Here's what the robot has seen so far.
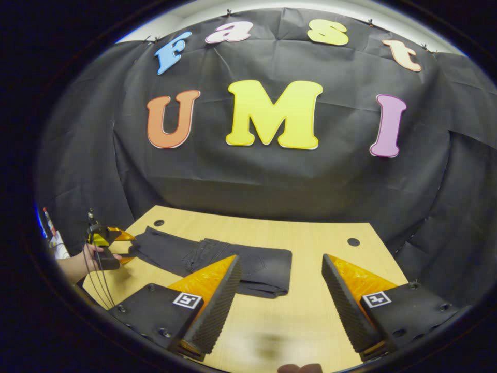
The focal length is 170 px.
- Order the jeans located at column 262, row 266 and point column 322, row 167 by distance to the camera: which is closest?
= jeans located at column 262, row 266
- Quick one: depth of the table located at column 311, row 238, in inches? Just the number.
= 24.7
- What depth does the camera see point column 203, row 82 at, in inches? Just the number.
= 23.3
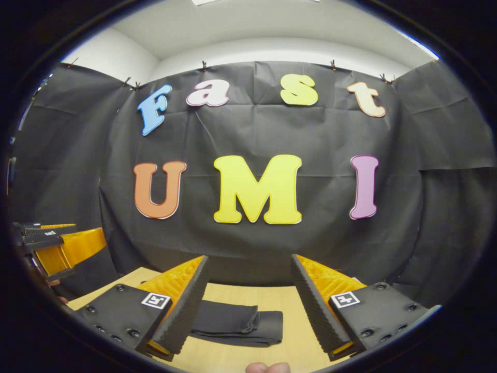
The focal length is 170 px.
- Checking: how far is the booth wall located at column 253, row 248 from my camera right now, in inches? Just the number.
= 26.4
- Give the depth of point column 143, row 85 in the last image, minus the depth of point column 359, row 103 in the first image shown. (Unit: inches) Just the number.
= 11.7
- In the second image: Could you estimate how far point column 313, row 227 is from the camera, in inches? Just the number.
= 25.8
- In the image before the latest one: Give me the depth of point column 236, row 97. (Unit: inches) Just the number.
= 23.3
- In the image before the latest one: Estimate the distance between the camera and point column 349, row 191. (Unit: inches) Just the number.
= 25.6
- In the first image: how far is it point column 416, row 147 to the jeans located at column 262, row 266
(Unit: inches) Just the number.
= 35.8
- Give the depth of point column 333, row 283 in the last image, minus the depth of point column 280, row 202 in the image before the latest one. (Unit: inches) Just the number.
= -25.9
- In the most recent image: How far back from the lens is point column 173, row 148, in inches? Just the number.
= 29.2
